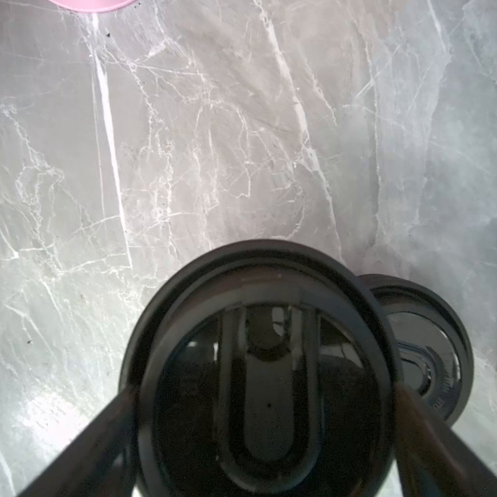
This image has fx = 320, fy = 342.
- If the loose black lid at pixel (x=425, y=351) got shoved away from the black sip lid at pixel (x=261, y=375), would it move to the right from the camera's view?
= yes
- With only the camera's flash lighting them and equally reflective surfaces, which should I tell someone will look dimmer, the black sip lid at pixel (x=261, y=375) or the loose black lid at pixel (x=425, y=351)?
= the loose black lid
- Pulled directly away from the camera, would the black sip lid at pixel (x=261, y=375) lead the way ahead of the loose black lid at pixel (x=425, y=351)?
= no
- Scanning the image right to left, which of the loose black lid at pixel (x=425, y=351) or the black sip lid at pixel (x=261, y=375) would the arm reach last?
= the black sip lid
